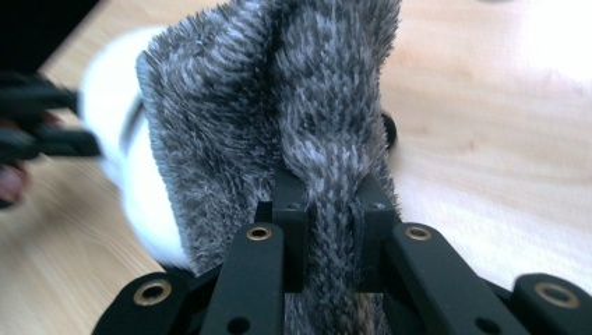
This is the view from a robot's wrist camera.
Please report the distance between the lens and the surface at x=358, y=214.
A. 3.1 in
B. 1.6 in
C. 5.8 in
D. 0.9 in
A. 3.1 in
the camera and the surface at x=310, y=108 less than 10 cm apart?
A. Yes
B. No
A. Yes
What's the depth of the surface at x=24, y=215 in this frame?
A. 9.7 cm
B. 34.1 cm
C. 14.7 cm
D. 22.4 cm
B. 34.1 cm
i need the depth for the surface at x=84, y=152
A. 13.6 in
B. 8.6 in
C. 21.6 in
B. 8.6 in
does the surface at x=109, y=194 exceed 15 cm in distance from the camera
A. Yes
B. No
A. Yes
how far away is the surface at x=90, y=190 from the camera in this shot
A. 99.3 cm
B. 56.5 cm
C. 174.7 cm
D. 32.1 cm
D. 32.1 cm
